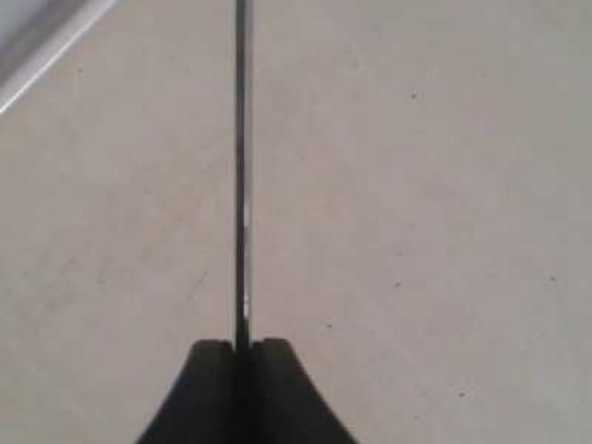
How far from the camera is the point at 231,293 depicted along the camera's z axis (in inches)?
9.62

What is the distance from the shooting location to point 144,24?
244 mm

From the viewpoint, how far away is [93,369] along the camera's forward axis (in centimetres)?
23.9

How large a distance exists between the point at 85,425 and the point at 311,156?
11.7cm

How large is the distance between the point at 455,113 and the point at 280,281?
0.083 meters

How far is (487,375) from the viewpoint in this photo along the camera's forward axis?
252 mm

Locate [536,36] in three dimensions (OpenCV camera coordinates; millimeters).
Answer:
(82, -64, 257)

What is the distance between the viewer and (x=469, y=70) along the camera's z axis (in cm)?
25.5

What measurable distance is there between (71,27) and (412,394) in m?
0.166

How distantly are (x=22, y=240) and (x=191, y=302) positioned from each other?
60mm

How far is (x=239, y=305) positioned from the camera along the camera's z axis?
0.244m

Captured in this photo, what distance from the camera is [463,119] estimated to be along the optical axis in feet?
0.833

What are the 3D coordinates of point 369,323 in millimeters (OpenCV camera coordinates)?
(24, 34, 249)

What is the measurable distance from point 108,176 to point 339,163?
0.078m

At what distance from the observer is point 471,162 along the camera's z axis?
254 mm

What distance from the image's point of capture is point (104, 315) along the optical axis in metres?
0.240

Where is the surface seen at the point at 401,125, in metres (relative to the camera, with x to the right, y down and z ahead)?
(0.036, -0.033, 0.252)

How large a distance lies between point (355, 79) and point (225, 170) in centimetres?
5.5
